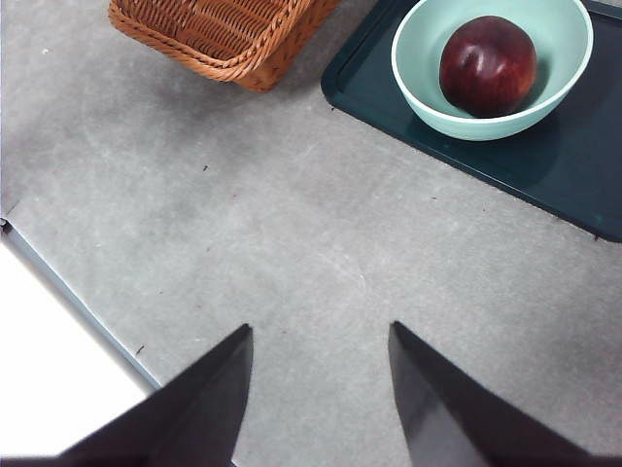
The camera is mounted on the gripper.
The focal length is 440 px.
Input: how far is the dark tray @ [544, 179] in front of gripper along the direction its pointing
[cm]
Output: 18.4
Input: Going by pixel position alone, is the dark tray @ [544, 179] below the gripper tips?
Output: no
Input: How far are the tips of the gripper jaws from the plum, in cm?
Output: 23.0
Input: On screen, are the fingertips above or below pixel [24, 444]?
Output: above
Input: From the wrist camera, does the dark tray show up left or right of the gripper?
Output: right
